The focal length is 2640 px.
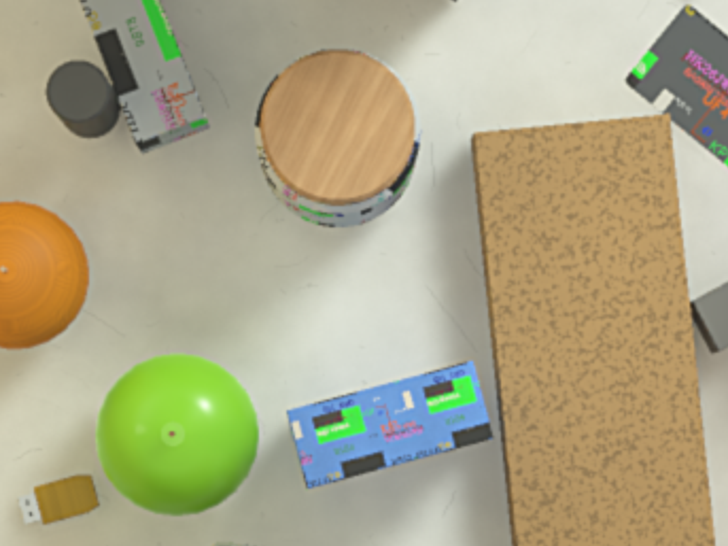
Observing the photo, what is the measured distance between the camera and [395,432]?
1.200m

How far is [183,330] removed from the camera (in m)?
1.370

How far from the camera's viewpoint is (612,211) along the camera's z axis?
1.343m

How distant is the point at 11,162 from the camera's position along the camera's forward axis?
1.375m

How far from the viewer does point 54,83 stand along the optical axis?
1312 millimetres

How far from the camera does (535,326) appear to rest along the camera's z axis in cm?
133.8

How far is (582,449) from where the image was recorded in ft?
4.377

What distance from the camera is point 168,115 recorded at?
1.331m

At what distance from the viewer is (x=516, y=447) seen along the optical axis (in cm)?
133.4
